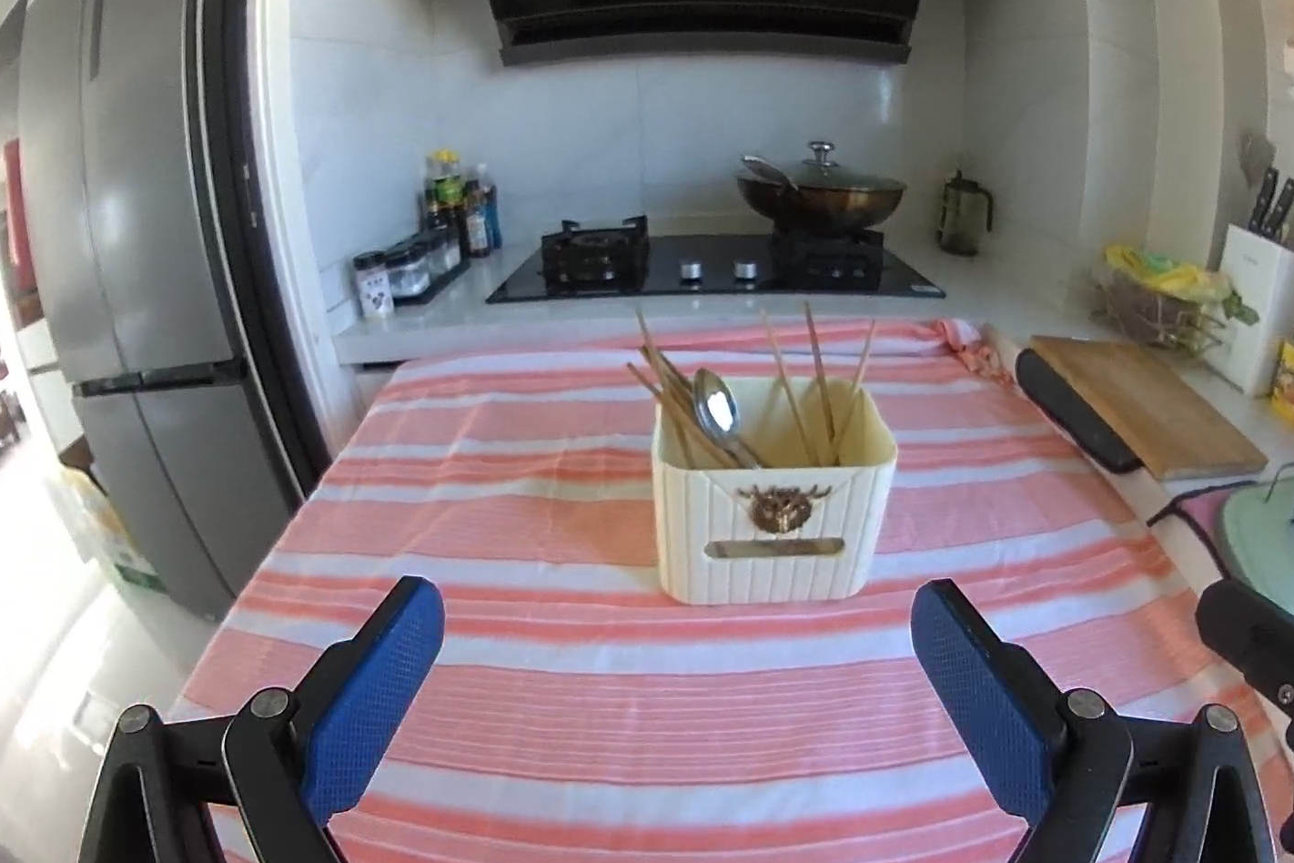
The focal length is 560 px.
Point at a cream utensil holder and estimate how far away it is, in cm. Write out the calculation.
Pixel: (793, 533)
Opposite edges: (655, 494), (890, 486)
Size in pixels = √((890 − 655)² + (494 − 486)²) = 235 px
Real size ≈ 15.3 cm
Depth = focal length × real size ÷ size in pixels = 560 × 15.3 ÷ 235 = 36.5 cm
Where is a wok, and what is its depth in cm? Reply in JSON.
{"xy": [817, 196], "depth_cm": 84.1}
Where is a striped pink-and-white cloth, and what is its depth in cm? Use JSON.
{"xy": [772, 812], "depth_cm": 25.7}
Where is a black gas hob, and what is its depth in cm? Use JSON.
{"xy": [580, 261], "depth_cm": 96.1}
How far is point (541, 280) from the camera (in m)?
0.94
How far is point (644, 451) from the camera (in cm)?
57.6
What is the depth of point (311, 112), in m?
0.64
